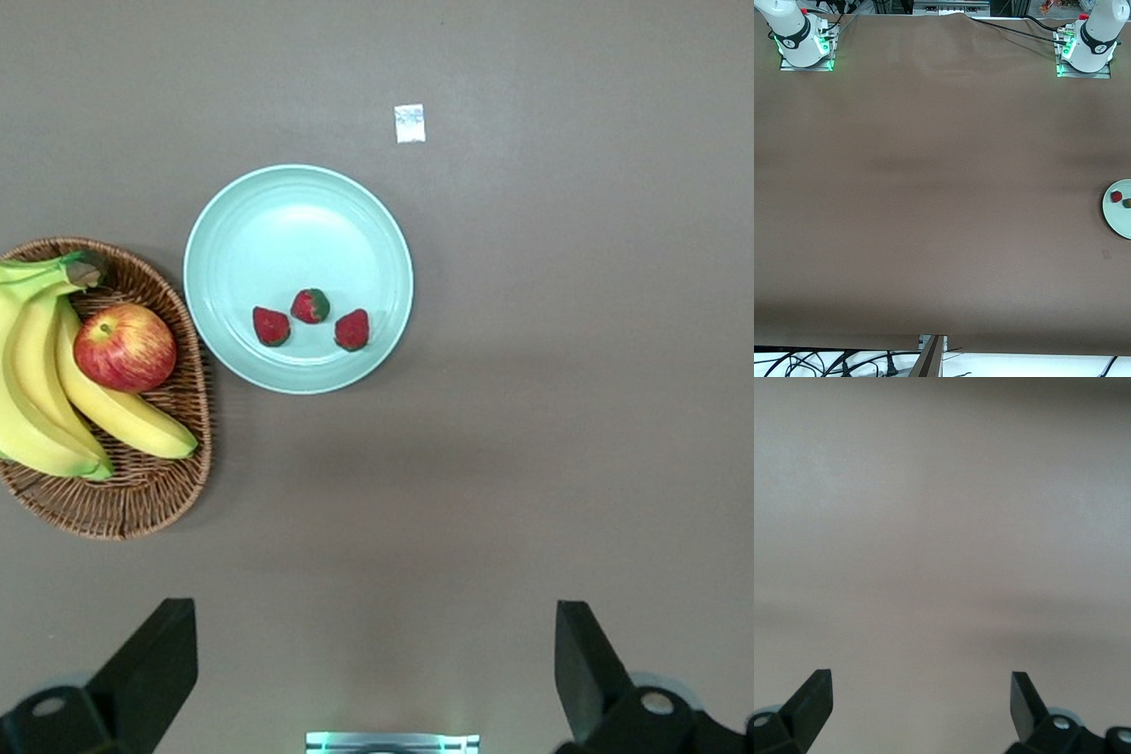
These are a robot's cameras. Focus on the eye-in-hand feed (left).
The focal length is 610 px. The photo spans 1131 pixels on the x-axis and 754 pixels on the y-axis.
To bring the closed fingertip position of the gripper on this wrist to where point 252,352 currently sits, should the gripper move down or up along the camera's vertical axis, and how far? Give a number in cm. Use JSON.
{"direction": "up", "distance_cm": 8.6}

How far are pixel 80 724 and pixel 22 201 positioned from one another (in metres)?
0.565

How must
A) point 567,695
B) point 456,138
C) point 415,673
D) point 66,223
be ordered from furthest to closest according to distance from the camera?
1. point 415,673
2. point 66,223
3. point 456,138
4. point 567,695

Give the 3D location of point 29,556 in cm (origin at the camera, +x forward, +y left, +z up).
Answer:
(64.3, 35.6, -18.5)

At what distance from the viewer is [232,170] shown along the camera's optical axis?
53.8 cm

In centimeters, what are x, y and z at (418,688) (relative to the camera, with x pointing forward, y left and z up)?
(66.4, -4.6, -34.5)

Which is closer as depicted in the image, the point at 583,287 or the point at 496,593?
the point at 583,287

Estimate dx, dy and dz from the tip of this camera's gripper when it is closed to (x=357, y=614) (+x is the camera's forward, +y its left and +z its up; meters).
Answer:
(0.479, 0.021, -0.188)

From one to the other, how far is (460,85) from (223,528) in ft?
1.551

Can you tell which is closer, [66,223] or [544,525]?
[66,223]

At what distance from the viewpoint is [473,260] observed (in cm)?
54.7

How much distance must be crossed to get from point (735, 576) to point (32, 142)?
31.21 inches

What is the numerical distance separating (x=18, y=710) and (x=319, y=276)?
46.9 centimetres

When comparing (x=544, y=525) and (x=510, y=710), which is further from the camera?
(x=510, y=710)

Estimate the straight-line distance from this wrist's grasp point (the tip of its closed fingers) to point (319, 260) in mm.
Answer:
423

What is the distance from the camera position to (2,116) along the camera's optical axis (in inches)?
21.18

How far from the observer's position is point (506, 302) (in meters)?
0.554

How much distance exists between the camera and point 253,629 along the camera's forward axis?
65.3 cm

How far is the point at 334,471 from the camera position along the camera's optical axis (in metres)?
0.604

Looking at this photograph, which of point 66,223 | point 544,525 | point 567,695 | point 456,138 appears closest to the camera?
point 567,695

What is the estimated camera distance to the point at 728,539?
602mm

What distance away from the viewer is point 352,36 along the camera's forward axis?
0.507m

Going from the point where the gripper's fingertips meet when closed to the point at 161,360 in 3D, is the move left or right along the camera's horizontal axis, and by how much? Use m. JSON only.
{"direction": "left", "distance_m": 0.184}

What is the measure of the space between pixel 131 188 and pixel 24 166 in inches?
3.65

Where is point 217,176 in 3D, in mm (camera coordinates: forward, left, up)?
(541, 138, 174)

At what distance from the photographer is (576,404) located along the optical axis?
0.575m

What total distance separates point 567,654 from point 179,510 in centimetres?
51.1
